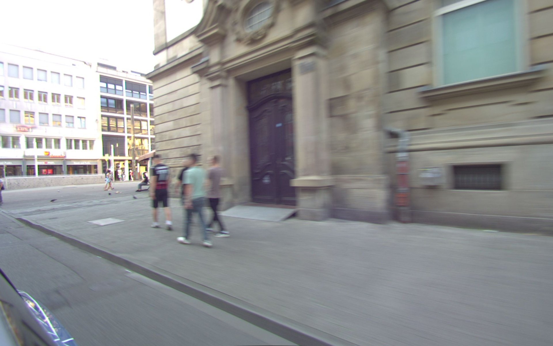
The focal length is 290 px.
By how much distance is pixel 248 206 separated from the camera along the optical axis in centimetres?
877

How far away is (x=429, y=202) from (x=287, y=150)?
12.9 feet

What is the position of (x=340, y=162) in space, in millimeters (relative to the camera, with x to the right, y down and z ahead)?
(1638, -220, 6915)

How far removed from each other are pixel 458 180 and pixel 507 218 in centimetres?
107

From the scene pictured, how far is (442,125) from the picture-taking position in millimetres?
6072

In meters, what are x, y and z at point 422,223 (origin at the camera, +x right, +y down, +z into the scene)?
(3.17, 1.05, 6.06)

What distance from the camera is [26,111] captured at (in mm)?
42278

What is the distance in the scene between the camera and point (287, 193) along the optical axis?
328 inches

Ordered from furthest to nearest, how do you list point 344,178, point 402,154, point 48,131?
point 48,131 → point 344,178 → point 402,154

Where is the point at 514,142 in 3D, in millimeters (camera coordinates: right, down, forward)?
(4285, -517, 5080)

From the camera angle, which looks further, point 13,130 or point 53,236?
point 13,130

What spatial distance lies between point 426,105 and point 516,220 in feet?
8.83

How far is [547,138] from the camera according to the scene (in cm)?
483

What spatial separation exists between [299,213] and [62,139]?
51603 mm

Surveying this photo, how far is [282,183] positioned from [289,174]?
14.8 inches

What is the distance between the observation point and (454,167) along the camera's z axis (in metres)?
5.87

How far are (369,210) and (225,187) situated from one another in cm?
320

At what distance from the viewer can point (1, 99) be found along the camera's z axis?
1809 inches

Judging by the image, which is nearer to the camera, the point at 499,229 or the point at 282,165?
the point at 499,229

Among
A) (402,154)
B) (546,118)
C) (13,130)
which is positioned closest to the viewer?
(546,118)

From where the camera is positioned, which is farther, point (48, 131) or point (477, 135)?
point (48, 131)

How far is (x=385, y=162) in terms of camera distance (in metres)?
6.41

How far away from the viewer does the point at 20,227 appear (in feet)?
31.6
